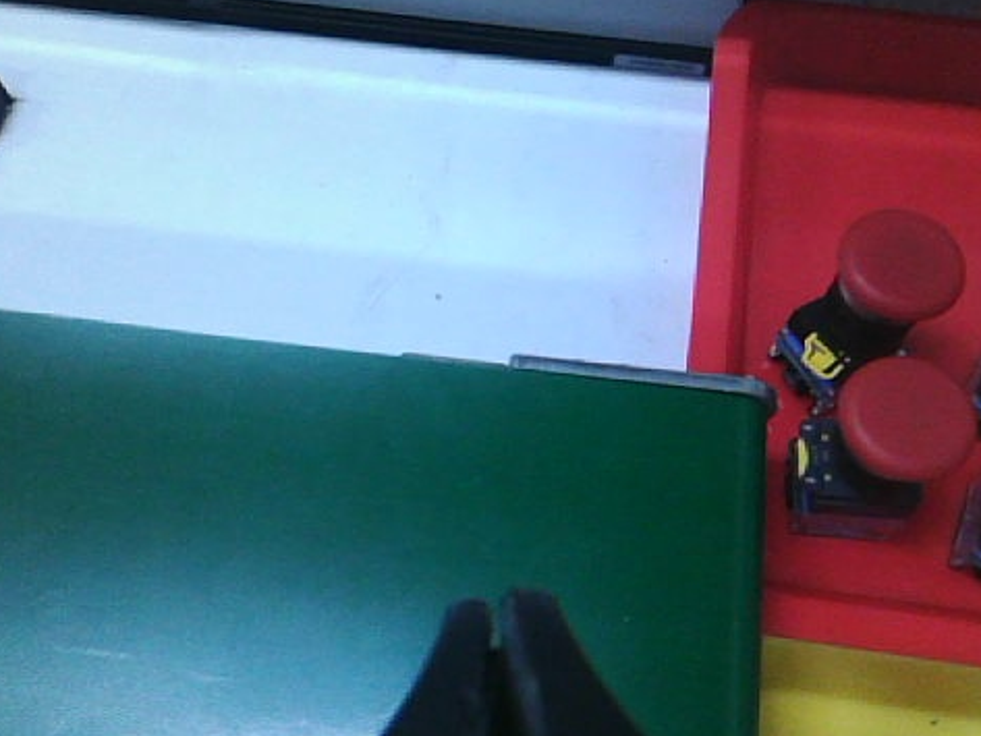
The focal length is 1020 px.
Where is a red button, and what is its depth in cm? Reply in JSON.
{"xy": [905, 417], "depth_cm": 28.9}
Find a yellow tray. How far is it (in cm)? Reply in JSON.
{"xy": [841, 708], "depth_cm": 33.0}
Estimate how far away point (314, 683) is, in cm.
27.0
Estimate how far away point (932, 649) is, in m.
0.308
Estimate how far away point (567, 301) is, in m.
0.392
